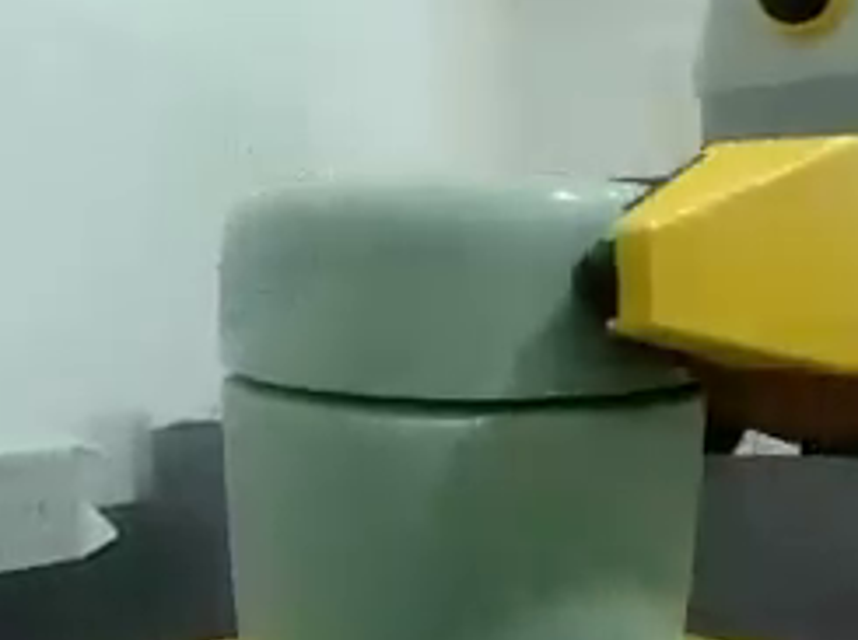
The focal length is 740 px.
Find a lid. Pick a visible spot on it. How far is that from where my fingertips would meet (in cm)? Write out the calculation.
Where the fingertips would meet: at (422, 605), depth ≈ 12.4 cm
Lid: at (362, 288), depth ≈ 6.9 cm
Forward = object depth - fingertip depth = 6.9 - 12.4 = -5.5 cm
Right of the fingertips ≈ -0.4 cm
Down from the fingertips ≈ -5.3 cm
Total distance = sqrt(forward^2 + right^2 + down^2) = sqrt((-5.5)^2 + (-0.4)^2 + (-5.3)^2) = 7.6 cm
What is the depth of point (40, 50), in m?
0.51
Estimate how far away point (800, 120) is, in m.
0.16
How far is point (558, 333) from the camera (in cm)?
6.9
